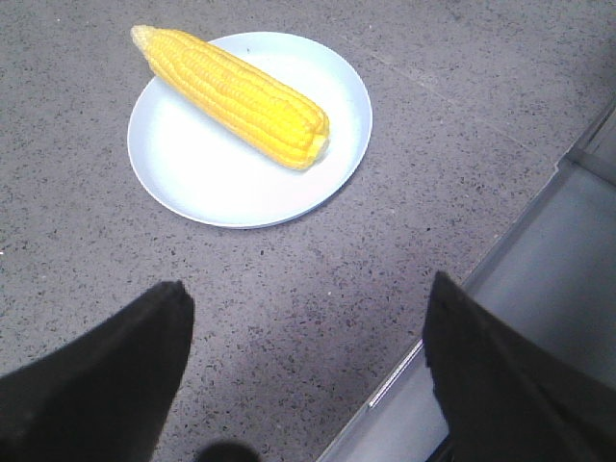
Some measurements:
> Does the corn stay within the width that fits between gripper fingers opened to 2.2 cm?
no
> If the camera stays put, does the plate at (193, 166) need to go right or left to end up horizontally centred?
right
